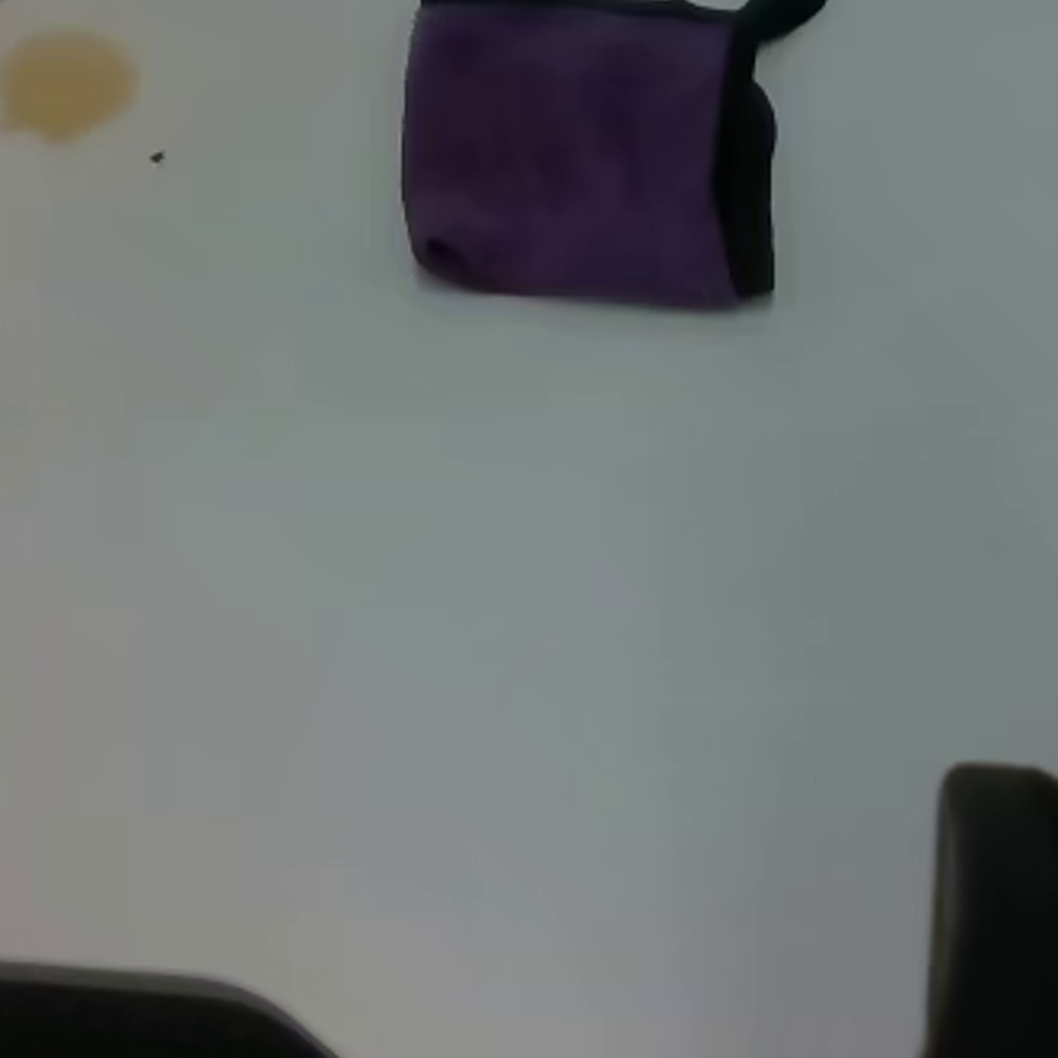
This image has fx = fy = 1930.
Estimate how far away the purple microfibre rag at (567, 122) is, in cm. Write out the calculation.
Physical span ≈ 11.0 cm
Edges: (405, 110), (774, 138)
Span in the image = √((774 - 405)² + (138 - 110)²) = 370 px
Depth = focal length × physical span / span in the image = 1930 × 11.0 / 370 = 57.4 cm
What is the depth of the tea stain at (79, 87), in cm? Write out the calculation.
Physical span ≈ 4.1 cm
Edges: (1, 87), (135, 87)
Span in the image = 135 - 1 = 134 px
Depth = focal length × physical span / span in the image = 1930 × 4.1 / 134 = 59.1 cm
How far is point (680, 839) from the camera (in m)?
0.487
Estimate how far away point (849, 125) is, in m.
0.603
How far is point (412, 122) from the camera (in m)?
0.575
